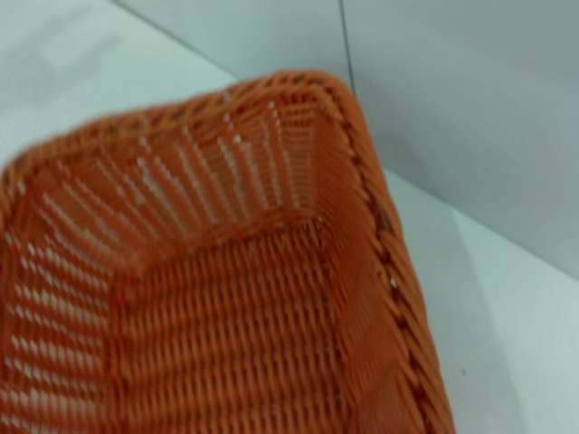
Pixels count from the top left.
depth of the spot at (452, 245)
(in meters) about 0.32 m
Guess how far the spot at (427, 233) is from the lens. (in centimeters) about 33 cm
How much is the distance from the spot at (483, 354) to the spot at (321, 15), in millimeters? about 199 mm
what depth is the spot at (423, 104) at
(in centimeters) about 28 cm
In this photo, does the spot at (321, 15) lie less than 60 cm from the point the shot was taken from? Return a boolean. true
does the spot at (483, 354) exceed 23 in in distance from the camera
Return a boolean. false
